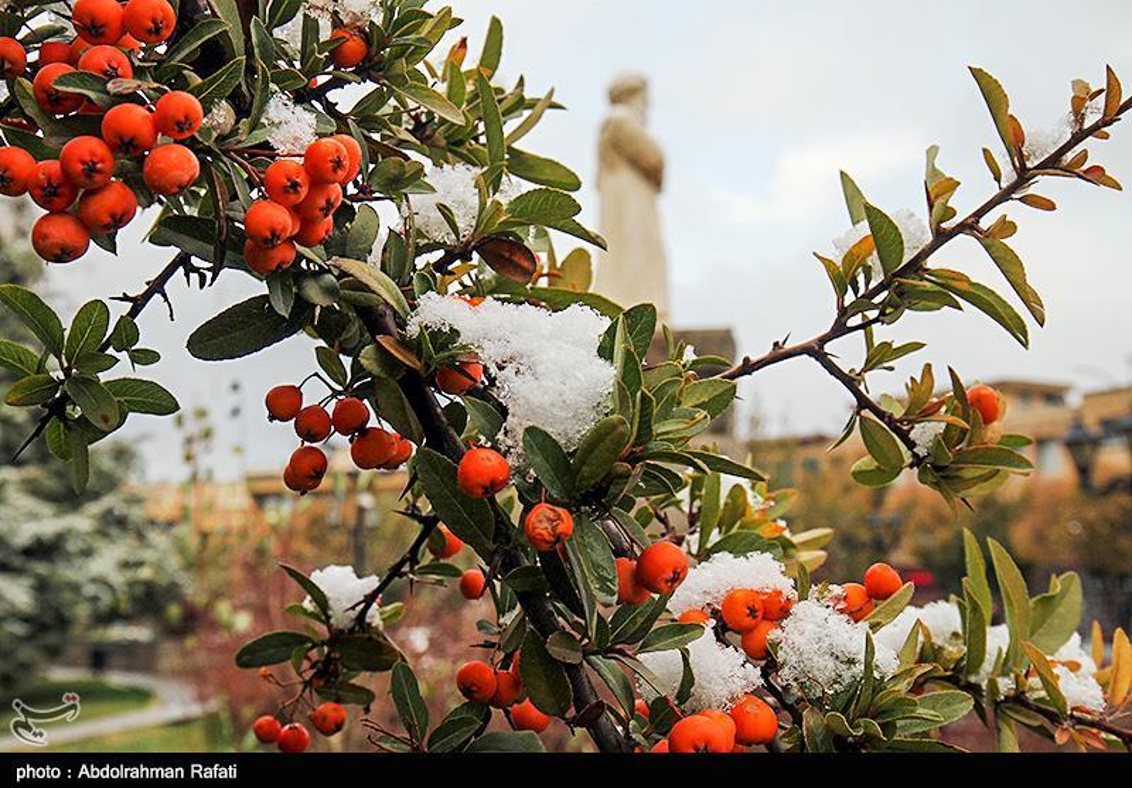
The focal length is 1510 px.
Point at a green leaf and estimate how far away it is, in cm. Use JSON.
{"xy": [1012, 601], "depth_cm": 33.7}
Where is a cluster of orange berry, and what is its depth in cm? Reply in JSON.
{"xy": [327, 425], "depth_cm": 29.7}
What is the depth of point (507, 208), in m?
0.299
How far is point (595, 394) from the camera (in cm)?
27.6
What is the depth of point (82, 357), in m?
0.292
